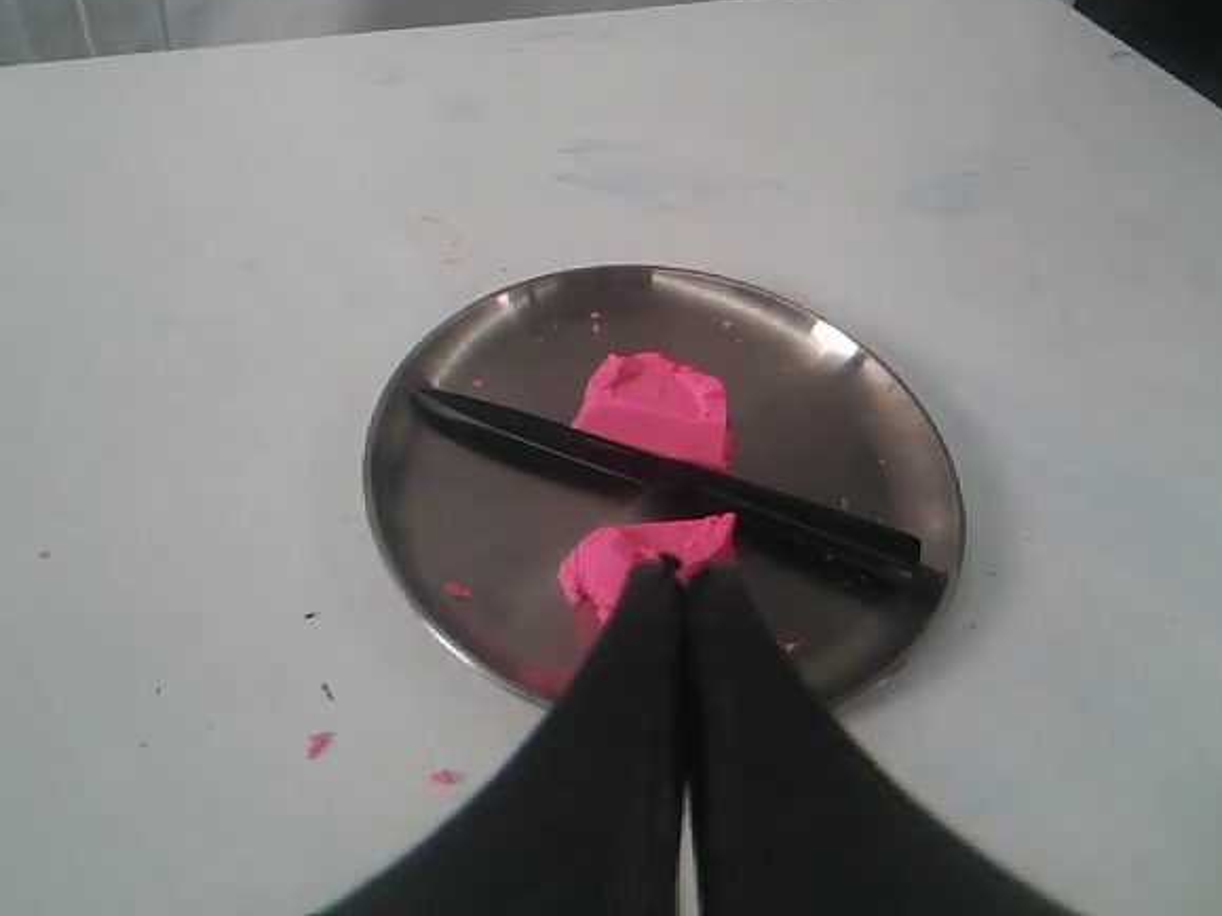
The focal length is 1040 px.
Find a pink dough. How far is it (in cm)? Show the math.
Location: (655, 404)
Endpoints: (590, 382), (727, 425)
Size in the image = sqrt((727 - 590)^2 + (425 - 382)^2) = 144 px
Actual size: about 6.3 cm
Distance from the camera = focal length * actual size / size in the image = 1040 * 6.3 / 144 = 45.5 cm
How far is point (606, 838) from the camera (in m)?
0.07
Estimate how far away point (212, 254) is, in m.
0.53
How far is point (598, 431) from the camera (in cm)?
45.9
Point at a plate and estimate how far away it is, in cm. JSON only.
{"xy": [832, 429], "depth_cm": 50.2}
